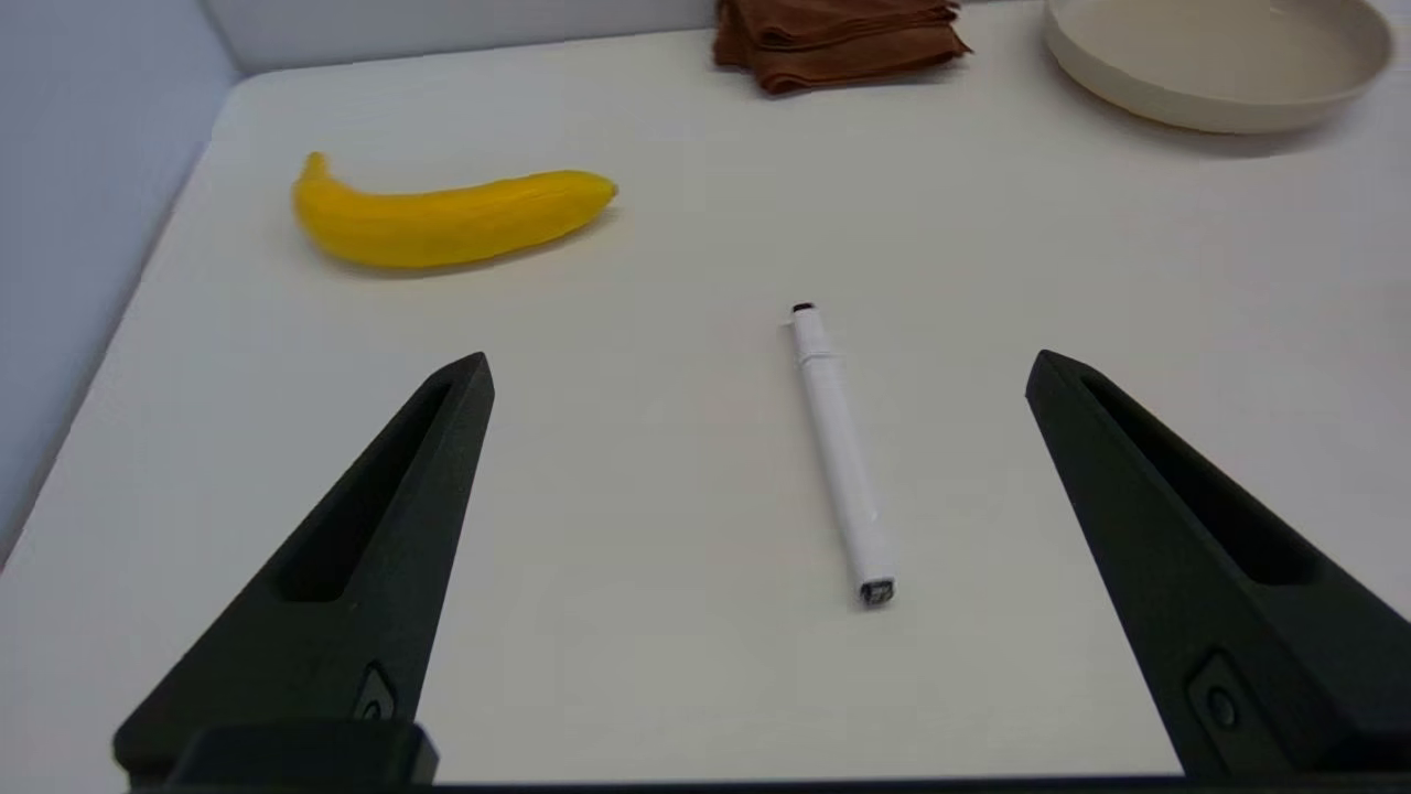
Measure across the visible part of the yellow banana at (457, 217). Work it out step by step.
Actual span ≈ 16.3 cm
Edge pixels: (294, 206), (585, 227)
Span in pixels = √((585 - 294)² + (227 - 206)²) = 292 px
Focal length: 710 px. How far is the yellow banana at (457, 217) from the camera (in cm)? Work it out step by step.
Depth = focal length · actual span / span in pixels = 710 · 16.3 / 292 = 39.6 cm
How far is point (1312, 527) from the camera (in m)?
0.289
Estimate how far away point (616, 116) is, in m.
0.487
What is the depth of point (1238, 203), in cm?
41.0
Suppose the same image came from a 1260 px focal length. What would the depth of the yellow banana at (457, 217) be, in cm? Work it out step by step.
Depth = focal length · actual span / span in pixels = 1260 · 16.3 / 292 = 70.3 cm
